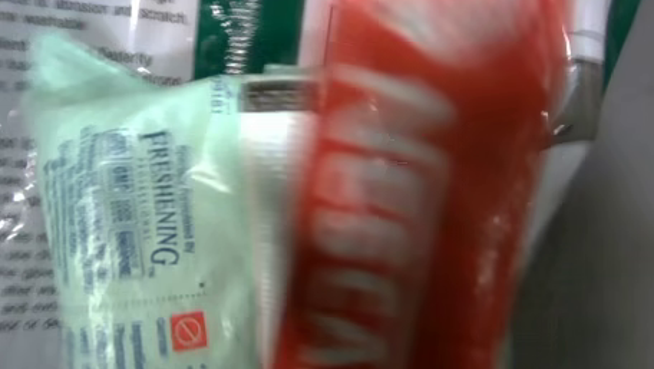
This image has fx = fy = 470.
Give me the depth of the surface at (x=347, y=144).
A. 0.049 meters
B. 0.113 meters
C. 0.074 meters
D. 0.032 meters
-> C
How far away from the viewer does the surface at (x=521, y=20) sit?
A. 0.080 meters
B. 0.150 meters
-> A
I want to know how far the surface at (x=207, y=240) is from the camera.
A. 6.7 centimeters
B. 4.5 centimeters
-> A
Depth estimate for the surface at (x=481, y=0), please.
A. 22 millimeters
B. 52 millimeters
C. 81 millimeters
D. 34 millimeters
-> C
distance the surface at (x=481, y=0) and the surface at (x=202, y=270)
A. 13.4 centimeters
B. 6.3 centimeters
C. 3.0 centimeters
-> B
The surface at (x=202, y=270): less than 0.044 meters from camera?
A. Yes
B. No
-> B
